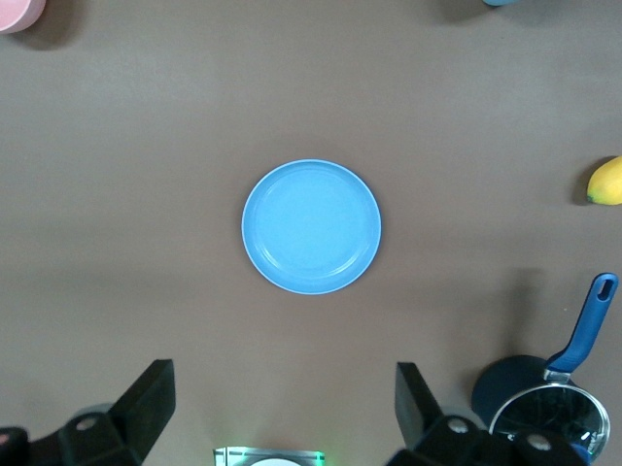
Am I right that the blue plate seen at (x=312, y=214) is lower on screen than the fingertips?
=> No.
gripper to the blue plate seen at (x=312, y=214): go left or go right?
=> Right, judging by the image.
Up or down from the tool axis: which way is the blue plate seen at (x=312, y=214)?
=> Move the gripper up.
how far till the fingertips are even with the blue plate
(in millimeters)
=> Something like 398 mm.
